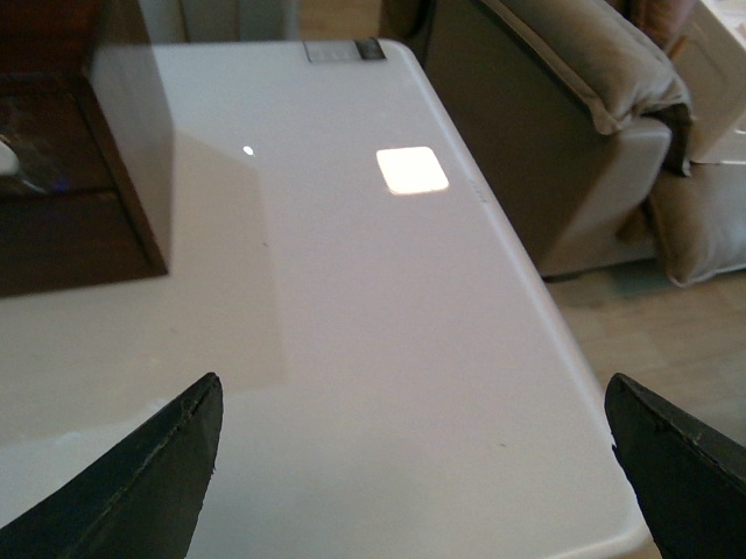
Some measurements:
Do I correct left or right to get aligned with the spot located at 70,163?
left
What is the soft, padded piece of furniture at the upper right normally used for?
sitting or lounging
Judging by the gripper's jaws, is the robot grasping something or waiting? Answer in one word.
waiting
How far to go forward till I'm level with the spot located at 70,163?
25.0cm
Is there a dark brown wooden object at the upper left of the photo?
yes, there is
